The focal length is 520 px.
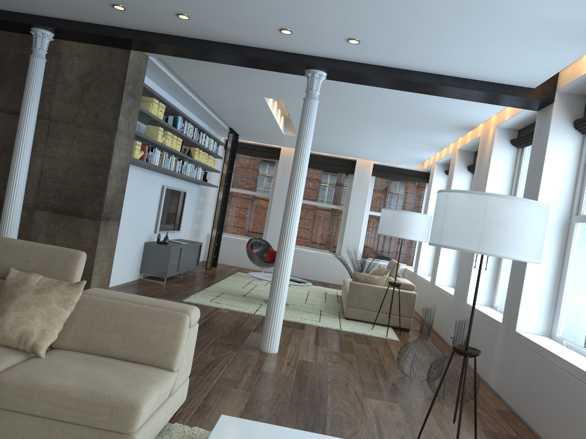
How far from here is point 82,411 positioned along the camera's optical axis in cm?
252

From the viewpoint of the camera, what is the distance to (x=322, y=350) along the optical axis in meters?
5.70

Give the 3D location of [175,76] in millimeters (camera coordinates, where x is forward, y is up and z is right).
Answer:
(7208, 1996, -1634)

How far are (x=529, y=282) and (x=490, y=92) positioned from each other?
1859 mm

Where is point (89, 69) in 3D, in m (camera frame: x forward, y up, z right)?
(5.72, 1.66, -2.24)

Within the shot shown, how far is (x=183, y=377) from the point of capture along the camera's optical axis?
3300mm

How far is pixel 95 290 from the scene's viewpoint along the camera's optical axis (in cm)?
340

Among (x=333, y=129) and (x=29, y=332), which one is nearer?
(x=29, y=332)

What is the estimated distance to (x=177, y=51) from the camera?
5405 millimetres

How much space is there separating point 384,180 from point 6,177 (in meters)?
8.69

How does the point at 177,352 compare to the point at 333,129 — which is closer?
the point at 177,352

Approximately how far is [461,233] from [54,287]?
248 cm

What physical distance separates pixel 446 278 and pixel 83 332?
685 cm

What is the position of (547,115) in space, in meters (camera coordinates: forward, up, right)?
(5.04, 1.01, 2.48)

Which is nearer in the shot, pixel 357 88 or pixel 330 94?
pixel 357 88

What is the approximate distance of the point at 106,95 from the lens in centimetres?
570

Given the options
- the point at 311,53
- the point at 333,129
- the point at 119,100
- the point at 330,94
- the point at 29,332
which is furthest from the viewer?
the point at 333,129

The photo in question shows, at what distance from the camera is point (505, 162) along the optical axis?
6.71m

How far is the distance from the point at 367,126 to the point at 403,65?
3.23 metres

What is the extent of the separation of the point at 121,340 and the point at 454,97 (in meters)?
4.03

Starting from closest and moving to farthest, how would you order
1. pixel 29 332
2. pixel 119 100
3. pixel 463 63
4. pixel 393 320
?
1. pixel 29 332
2. pixel 463 63
3. pixel 119 100
4. pixel 393 320

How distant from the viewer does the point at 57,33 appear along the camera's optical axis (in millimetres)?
5494

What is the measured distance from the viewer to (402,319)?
7.68 meters
